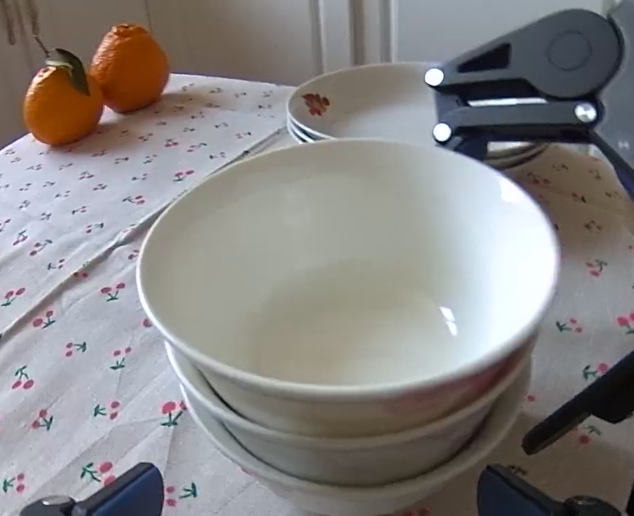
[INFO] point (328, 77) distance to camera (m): 0.394
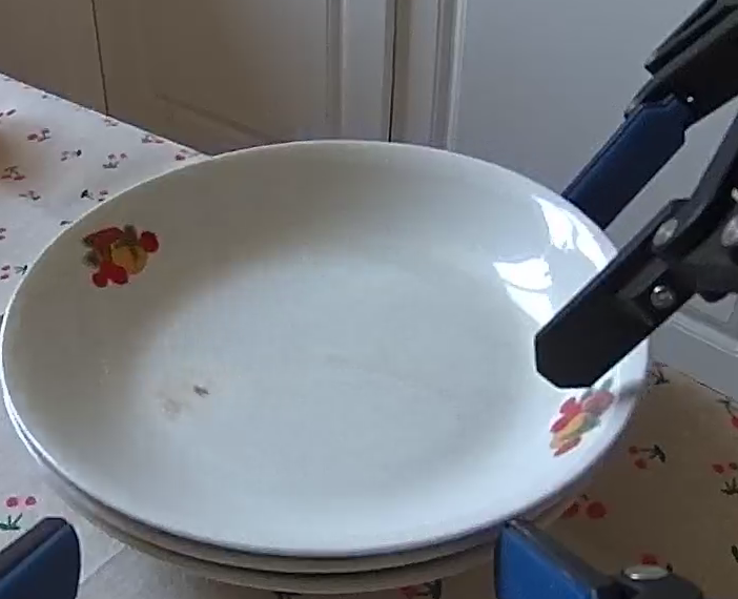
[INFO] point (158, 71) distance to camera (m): 1.258
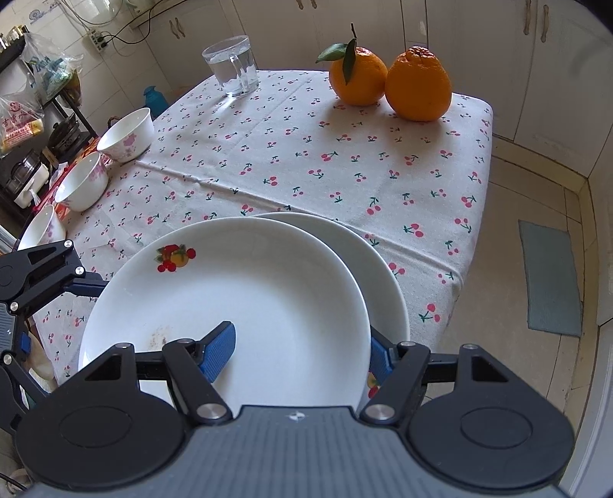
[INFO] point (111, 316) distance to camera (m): 0.149
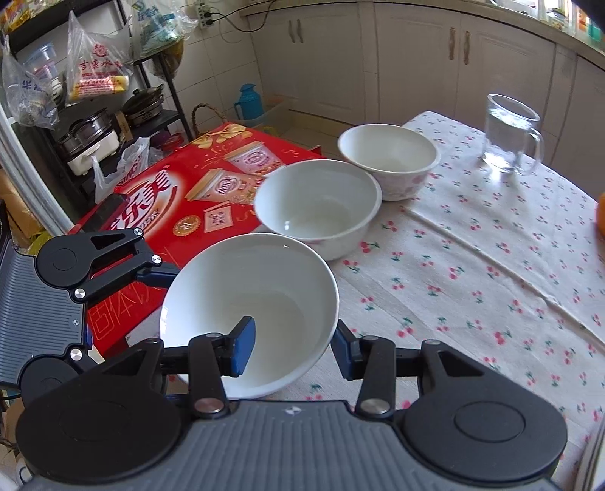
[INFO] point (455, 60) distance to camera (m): 0.733
